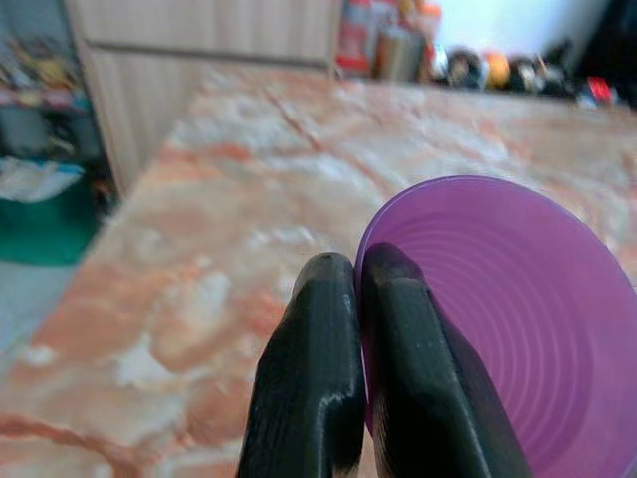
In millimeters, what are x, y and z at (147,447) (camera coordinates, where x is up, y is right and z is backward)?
(-116, -100, -223)

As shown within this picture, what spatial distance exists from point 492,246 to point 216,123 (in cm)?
51.8

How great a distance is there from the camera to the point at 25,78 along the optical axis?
122.1 cm

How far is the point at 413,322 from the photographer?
0.07 metres

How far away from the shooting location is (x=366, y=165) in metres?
0.52

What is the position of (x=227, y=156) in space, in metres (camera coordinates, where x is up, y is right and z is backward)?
(0.103, -0.122, -0.496)

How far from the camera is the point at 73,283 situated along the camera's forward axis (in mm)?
310

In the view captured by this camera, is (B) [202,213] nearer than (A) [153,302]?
No

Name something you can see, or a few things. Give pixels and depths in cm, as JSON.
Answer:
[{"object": "purple cup", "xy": [499, 329], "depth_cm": 13.0}]

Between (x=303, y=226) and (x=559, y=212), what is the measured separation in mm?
293

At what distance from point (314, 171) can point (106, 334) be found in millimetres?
293

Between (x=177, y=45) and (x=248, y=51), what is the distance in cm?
15.5

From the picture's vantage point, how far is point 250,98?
667mm

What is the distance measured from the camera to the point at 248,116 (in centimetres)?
60.4

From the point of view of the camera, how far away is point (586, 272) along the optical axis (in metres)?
0.12

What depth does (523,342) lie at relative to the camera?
123 mm

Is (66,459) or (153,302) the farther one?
(153,302)

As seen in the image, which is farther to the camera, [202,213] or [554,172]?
[554,172]
